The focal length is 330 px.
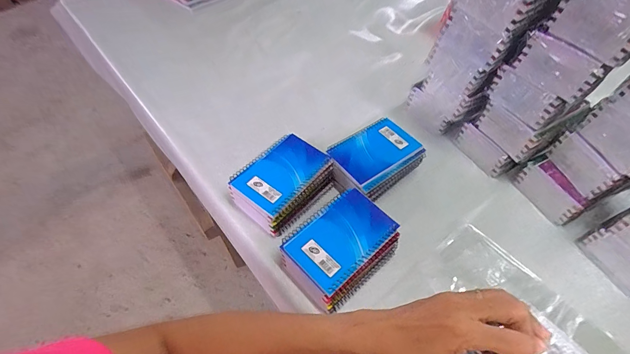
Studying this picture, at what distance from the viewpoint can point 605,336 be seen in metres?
0.401

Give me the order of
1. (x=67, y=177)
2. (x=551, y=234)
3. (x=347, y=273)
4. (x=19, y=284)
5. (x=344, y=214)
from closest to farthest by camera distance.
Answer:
1. (x=347, y=273)
2. (x=344, y=214)
3. (x=551, y=234)
4. (x=19, y=284)
5. (x=67, y=177)

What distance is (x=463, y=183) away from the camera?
1.735 feet

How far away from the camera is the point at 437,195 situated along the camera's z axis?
0.526 m

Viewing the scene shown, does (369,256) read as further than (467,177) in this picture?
No

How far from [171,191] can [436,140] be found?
105.4cm

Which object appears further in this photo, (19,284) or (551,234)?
(19,284)

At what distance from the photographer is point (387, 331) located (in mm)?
297

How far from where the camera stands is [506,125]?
48.9 centimetres

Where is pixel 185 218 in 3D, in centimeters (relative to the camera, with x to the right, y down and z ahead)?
(-49.2, 15.9, 125.1)

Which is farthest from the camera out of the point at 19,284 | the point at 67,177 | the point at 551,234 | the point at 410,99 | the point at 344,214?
the point at 67,177

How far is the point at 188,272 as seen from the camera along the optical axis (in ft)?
3.896

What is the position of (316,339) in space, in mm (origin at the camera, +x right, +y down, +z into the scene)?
(2, 153, 310)

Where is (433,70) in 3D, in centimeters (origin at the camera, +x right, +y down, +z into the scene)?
(18.8, -16.9, 52.2)

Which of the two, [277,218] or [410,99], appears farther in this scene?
[410,99]

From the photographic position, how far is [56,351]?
0.255 m

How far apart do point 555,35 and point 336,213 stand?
0.338 m

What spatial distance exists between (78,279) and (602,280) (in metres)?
1.399

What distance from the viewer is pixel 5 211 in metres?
1.270

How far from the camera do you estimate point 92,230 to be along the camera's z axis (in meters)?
1.241

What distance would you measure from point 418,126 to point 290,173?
0.912 ft

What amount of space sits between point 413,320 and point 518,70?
1.159 ft

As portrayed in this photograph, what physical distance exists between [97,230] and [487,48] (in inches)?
54.36
